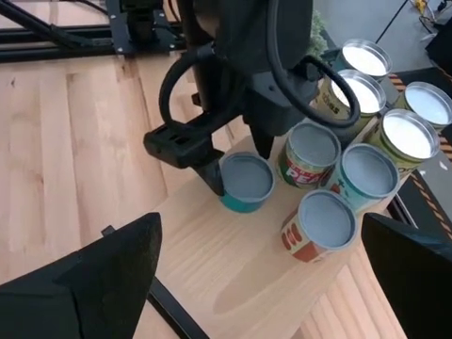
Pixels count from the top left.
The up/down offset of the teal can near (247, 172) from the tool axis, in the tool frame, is 70mm down.
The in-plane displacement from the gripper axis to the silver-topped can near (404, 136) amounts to 172mm right and 24mm down.
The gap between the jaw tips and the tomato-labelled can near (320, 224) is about 217mm.
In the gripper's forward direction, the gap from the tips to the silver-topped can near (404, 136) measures 229mm.
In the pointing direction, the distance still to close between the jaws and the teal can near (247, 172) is 237mm.
